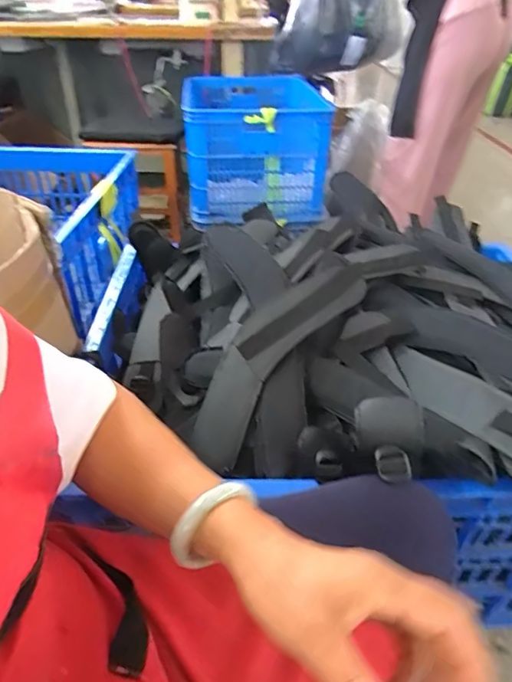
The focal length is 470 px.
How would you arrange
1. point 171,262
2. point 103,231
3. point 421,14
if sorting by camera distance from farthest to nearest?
1. point 421,14
2. point 103,231
3. point 171,262

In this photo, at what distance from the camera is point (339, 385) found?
64.4 centimetres

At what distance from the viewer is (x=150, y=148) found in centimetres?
152.3

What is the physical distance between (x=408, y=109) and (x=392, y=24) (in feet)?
1.047

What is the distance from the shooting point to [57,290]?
688mm

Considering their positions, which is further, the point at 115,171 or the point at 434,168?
the point at 434,168

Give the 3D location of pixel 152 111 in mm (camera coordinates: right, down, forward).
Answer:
(-386, -854, 1740)

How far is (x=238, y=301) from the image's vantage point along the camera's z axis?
28.60 inches

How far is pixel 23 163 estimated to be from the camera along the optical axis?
1.347 meters

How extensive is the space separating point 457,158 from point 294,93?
0.566 m

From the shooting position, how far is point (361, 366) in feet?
2.180

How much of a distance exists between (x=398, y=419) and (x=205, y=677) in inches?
11.00

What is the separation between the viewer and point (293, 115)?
4.033ft

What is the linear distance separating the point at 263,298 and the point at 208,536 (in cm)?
44.8

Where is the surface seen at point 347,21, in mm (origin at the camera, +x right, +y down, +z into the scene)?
(291, -1017, 1487)

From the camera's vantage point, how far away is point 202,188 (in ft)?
4.361

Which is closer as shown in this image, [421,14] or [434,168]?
[421,14]

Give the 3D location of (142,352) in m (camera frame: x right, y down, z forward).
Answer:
(-0.194, 0.020, 0.797)

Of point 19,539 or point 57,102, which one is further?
point 57,102

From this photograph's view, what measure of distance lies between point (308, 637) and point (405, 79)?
63.19 inches

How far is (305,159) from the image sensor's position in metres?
1.294

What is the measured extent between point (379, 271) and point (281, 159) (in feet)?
2.182

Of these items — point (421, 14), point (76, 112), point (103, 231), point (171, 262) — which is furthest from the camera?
point (76, 112)
